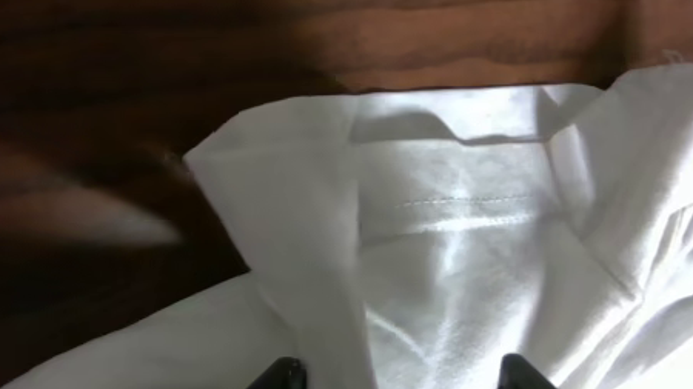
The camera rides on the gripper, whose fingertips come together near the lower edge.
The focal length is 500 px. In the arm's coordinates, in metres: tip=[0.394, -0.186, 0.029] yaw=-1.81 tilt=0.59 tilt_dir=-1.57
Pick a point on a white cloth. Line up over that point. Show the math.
White cloth: pixel (618, 232)
Spot straight below the gripper: (361, 355)
Gap right in the picture: about 0.078 m
Gap up in the picture: about 0.012 m
Picture right, in the arm's axes = (cos(yaw), sin(yaw)) = (cos(-1.81), sin(-1.81)) = (-0.237, -0.972)
Picture up, in the arm's axes = (-sin(yaw), cos(yaw)) = (0.972, -0.237)
Move = gap right * picture right + gap up * picture up = 0.078 * (-0.237, -0.972) + 0.012 * (0.972, -0.237) = (-0.007, -0.079) m
New position = tip + move = (0.394, -0.186) + (-0.007, -0.079) = (0.387, -0.265) m
Distance to move = sqrt((-0.007)^2 + (-0.079)^2) = 0.079 m
Lined up before moving (within 0.02 m)? 0.079 >= 0.02, so no
